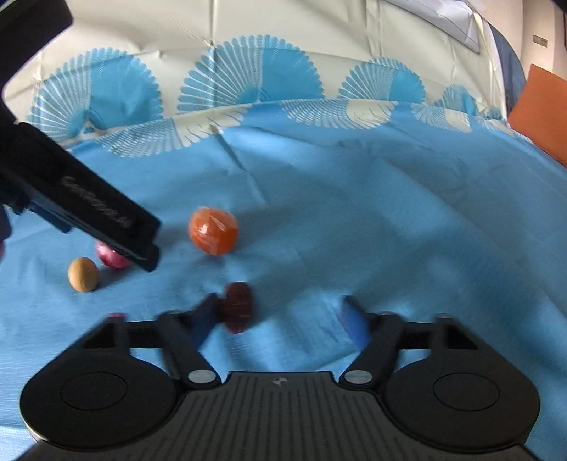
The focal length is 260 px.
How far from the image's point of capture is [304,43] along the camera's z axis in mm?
390

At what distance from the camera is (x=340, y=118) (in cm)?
41.6

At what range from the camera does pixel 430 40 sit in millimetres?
452

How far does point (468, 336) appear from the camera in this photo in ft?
0.227

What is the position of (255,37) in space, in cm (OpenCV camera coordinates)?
(-4.4, -34.4, 35.9)

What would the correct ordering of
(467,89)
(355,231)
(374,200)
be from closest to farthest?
1. (355,231)
2. (374,200)
3. (467,89)

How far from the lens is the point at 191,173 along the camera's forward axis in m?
0.274

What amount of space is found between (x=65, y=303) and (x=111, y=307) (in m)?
0.046

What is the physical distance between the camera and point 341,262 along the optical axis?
0.183m

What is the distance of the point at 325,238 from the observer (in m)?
0.201

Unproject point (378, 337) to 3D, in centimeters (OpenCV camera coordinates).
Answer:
(3.1, 3.2, 7.7)

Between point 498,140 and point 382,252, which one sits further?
point 498,140

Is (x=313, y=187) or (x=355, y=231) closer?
(x=355, y=231)

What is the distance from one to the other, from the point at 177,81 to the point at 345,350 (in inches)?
17.08

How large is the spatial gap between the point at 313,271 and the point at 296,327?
0.045 metres

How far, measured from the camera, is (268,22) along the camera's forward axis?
0.352 m

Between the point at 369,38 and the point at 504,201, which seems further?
the point at 369,38

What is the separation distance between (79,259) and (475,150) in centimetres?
60.4

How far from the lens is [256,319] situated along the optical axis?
0.147 m

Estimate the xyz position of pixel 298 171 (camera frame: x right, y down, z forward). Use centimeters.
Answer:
(1.9, -7.1, 27.8)

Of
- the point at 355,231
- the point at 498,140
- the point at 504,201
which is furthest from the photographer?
the point at 498,140

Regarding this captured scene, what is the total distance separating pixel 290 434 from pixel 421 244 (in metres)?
0.188

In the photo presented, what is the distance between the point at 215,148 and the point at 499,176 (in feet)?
1.449
